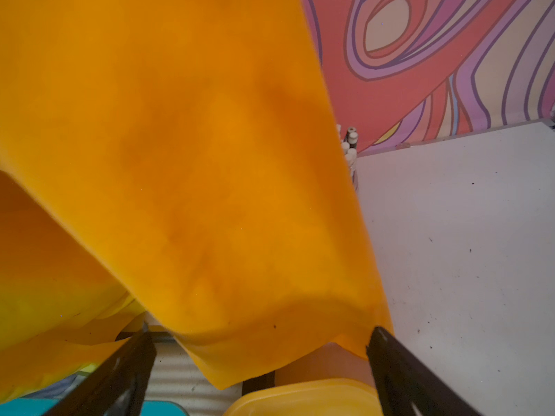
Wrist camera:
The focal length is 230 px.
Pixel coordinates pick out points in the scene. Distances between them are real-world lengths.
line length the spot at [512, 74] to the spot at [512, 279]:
29.7 cm
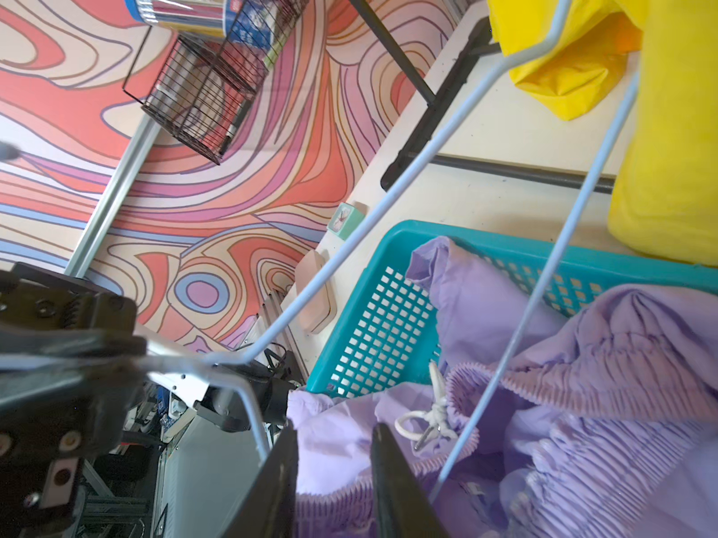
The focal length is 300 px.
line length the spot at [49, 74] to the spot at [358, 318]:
59.4 cm
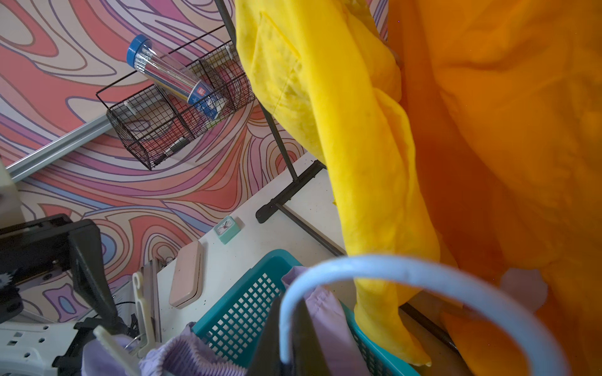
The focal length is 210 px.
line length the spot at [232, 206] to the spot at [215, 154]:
19.1 cm
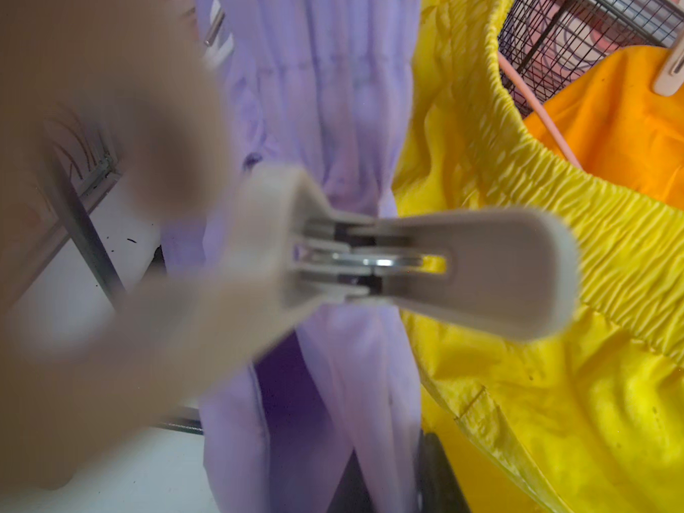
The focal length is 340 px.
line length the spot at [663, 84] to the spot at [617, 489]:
20.1 cm
